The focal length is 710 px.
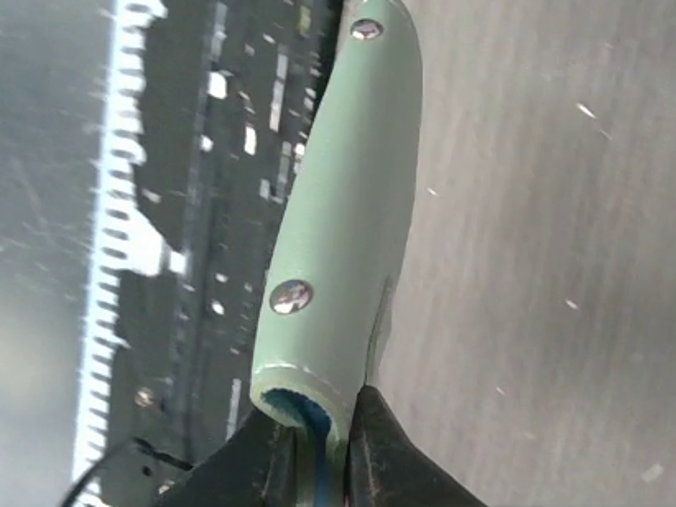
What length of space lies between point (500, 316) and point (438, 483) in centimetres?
22.8

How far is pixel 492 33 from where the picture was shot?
306 mm

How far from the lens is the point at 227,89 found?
365 millimetres

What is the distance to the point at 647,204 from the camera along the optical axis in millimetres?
282

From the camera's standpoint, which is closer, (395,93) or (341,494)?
(341,494)

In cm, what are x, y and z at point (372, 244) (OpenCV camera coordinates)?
(0.6, -0.1, 12.2)

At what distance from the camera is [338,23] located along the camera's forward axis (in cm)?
33.9

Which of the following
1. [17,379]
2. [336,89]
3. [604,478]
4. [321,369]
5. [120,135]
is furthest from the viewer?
[17,379]

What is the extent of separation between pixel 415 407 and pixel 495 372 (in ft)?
0.14

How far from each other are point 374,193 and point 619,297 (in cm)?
19.5

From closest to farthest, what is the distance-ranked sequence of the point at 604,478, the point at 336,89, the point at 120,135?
the point at 336,89, the point at 604,478, the point at 120,135

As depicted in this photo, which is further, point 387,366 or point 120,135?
point 120,135

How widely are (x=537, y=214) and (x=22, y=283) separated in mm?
313

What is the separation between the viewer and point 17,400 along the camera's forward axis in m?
0.45

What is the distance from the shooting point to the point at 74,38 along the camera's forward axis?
40.4 cm

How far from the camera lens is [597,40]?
0.945 feet

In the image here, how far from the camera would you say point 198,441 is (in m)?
0.39

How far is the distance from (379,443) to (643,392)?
0.22 metres

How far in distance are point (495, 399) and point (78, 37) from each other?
297 millimetres

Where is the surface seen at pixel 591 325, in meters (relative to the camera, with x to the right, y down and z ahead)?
(0.105, 0.030, 0.294)

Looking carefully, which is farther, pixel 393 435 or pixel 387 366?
pixel 387 366

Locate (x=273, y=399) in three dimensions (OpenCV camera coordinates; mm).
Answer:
(-10, 23, 112)

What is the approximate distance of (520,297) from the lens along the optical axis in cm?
30.6
